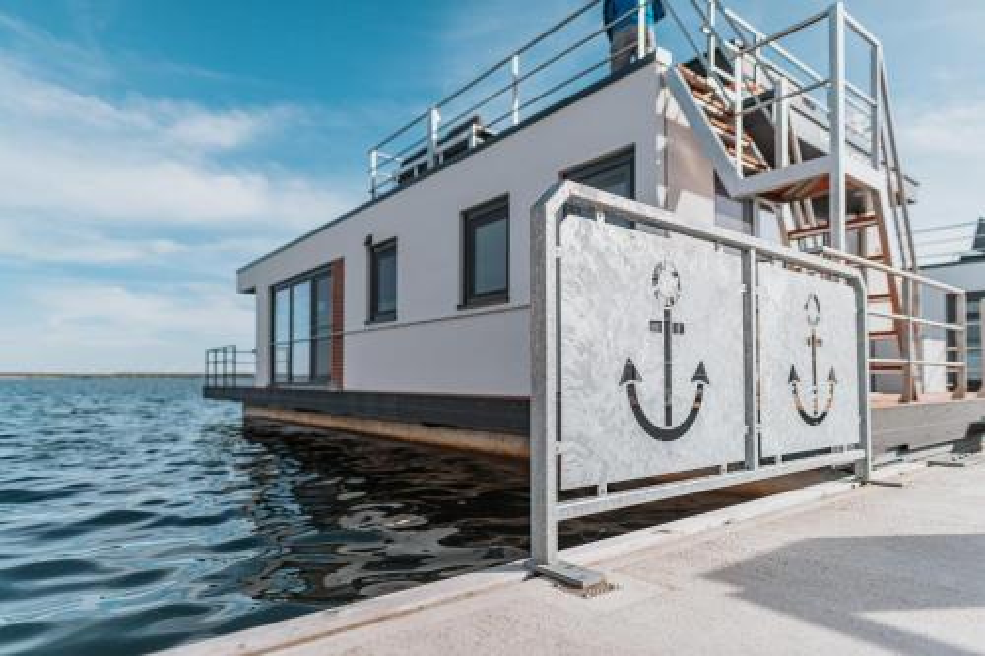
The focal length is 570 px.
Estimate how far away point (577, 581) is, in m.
1.929
